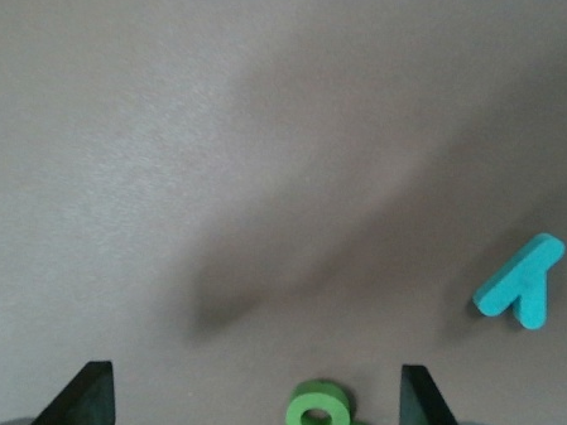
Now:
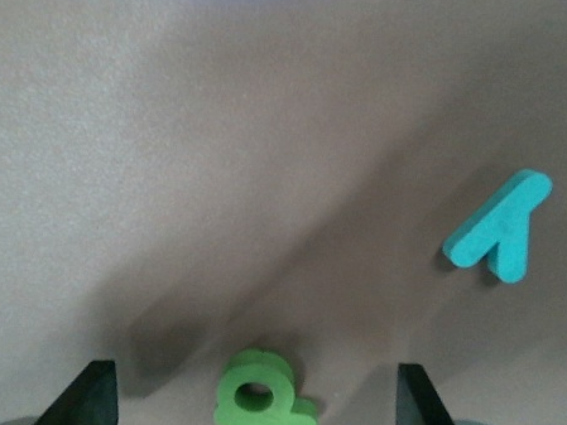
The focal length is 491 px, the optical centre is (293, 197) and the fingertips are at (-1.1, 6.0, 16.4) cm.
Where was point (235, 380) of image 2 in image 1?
[300, 406]
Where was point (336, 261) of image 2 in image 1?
[383, 308]
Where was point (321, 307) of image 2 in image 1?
[371, 345]
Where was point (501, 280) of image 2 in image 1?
[524, 327]
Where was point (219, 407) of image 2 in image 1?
out of view
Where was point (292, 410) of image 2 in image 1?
out of view
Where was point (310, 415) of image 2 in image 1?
out of view
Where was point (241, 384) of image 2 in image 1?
[306, 409]
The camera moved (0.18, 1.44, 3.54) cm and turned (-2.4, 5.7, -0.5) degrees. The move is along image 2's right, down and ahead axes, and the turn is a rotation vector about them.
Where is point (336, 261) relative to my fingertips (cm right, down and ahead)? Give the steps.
Match in image 1: (383, 308)
Lens distortion: small
Corrected for the turn = (383, 308) rotated by (2.4, -5.7, 0.5) degrees = (332, 286)
Disparity in y = 286 - 261 = 25 px
Pixels from centre = 286 - 197 = 89 px
Depth = (focal length * move down - pixels from centre * move ahead) / disparity = (491 * 1.44 - 89 * 3.54) / 25 = (707.04 - 315.06) / 25 = 391.98 / 25 = 15.7 cm
Right of the camera = (x - centre x) * depth / focal length = (336 - 293) * 15.7 / 491 = 1.4 cm
Down from the camera = (y - centre y) * depth / focal length = (261 - 197) * 15.7 / 491 = 2.0 cm
Offset = (right, down, depth) - fingertips = (1.4, 2.0, 15.7) - (-1.1, 6.0, 16.4) = (2.5, -4.0, -0.7) cm
Between the fingers? no
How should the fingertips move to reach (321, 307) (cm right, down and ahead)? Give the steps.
Match in image 1: (371, 345)
Lens distortion: small, but the point shifts too little to triangulate reliably
Depth ≈ 15.0 cm
Right of the camera = (x - centre x) * depth / focal length = (321 - 293) * 15.0 / 491 = 0.9 cm
Down from the camera = (y - centre y) * depth / focal length = (307 - 197) * 15.0 / 491 = 3.4 cm
Offset = (right, down, depth) - fingertips = (0.9, 3.4, 15.0) - (-1.1, 6.0, 16.4) = (2.0, -2.6, -1.4) cm
Between the fingers? no
